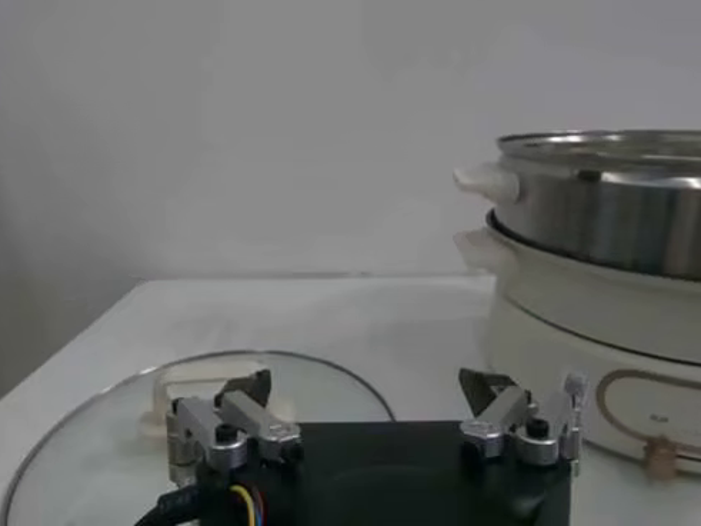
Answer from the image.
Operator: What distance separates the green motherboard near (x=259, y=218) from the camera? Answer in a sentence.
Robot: The camera can't see the green motherboard from here.
Operator: Find the steamer. Give the pixel, then the depth in cm.
Robot: (x=648, y=200), 28.2 centimetres
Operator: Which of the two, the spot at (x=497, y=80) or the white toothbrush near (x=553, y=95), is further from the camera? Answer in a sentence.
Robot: This image doesn't seem to have a white toothbrush in it.
Operator: Checking: how far is the lid near (x=119, y=428) from my camera right now? Answer in a sentence.
Robot: The estimated depth of the lid near (x=119, y=428) from the camera is 38.3 centimetres.
